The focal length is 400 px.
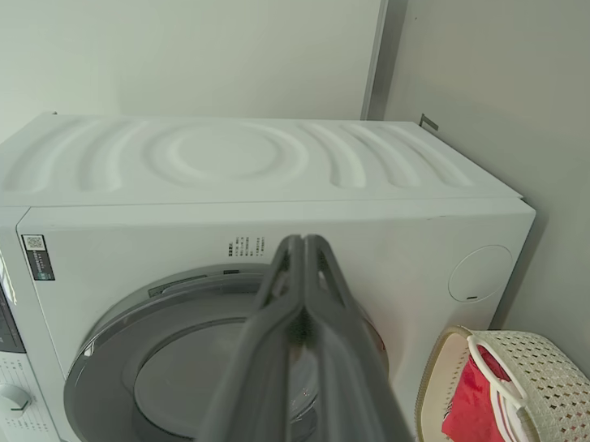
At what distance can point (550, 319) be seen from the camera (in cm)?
54.0

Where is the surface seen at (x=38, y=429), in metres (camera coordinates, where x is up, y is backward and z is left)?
(-0.310, -0.566, 0.382)

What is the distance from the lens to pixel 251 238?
471mm

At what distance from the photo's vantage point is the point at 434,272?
532 mm

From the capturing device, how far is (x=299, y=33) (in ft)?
2.97

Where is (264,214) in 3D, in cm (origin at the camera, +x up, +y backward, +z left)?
(0.8, -48.6, 3.8)

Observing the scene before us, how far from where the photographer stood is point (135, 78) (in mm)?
896

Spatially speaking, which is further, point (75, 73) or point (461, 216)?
point (75, 73)

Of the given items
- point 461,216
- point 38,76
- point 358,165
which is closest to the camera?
point 461,216

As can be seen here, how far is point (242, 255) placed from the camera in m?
0.48

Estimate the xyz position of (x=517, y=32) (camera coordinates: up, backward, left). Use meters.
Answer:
(0.296, -0.642, -0.348)

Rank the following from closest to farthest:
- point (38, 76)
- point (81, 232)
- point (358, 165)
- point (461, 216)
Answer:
point (81, 232)
point (461, 216)
point (358, 165)
point (38, 76)

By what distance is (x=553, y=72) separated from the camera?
1.858 feet

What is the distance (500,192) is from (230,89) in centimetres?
62.7

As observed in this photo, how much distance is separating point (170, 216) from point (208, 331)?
0.566ft

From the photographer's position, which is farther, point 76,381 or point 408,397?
point 408,397

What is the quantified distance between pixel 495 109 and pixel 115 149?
61.9 cm

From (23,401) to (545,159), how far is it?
2.646 ft

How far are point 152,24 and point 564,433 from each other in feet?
3.19

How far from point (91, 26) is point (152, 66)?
13.6 cm

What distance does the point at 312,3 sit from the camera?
88.2 centimetres

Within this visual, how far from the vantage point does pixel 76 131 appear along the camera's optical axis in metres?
0.65

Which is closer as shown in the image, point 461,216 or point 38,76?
point 461,216
